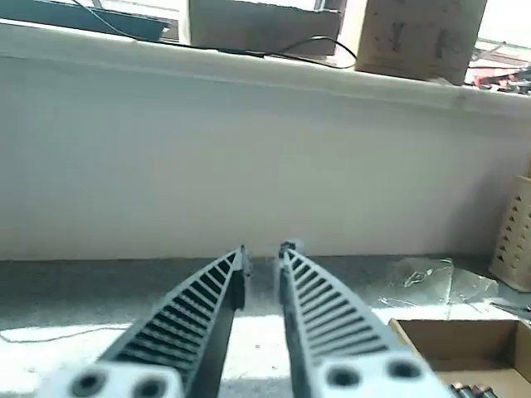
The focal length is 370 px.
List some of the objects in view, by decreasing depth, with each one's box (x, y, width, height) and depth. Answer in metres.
- beige perforated basket: [490, 176, 41, 116]; 0.553 m
- clear plastic packaging: [371, 257, 127, 62]; 0.546 m
- brown cardboard box: [352, 0, 134, 85]; 0.511 m
- brown cardboard box: [179, 0, 164, 56]; 0.437 m
- open cardboard box: [389, 319, 142, 79]; 0.403 m

